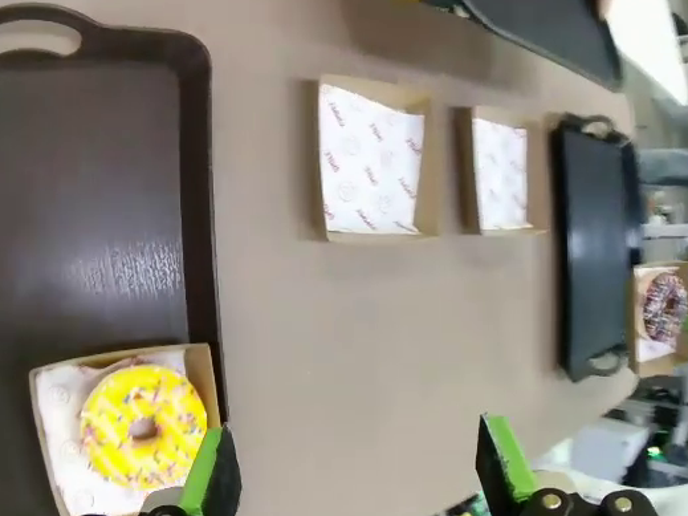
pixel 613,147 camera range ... 733 mm.
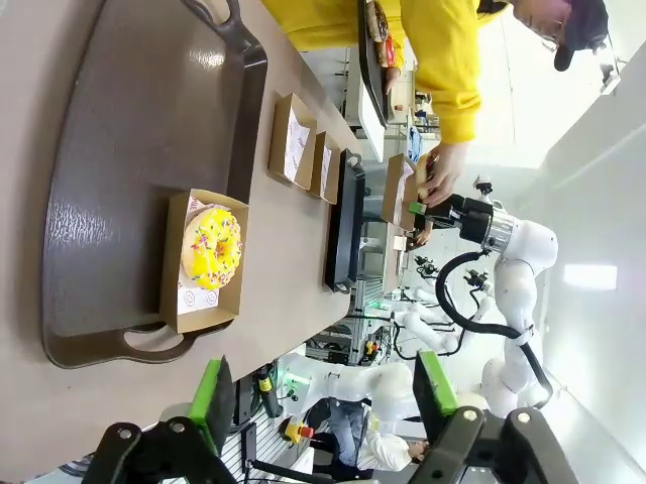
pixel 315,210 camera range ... 818 mm.
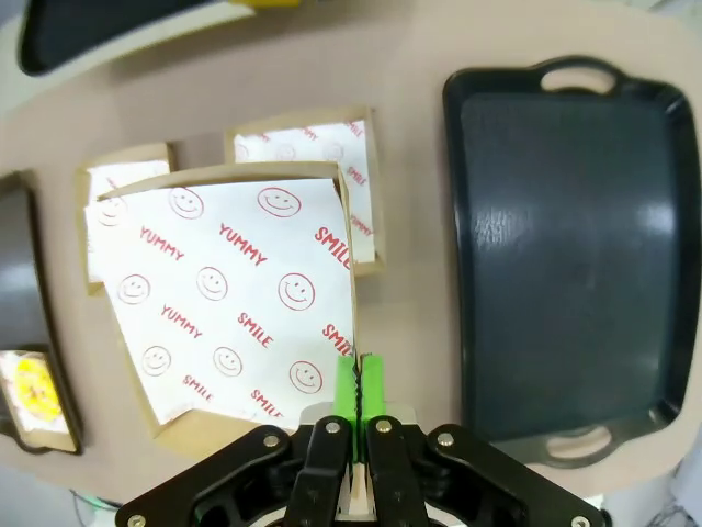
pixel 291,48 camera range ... 341 mm.
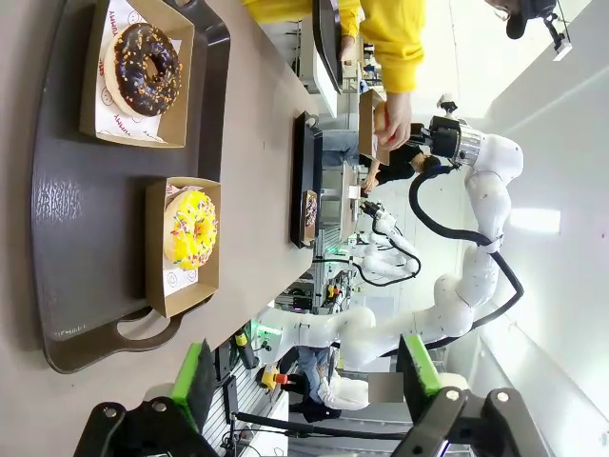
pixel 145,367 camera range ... 342 mm.
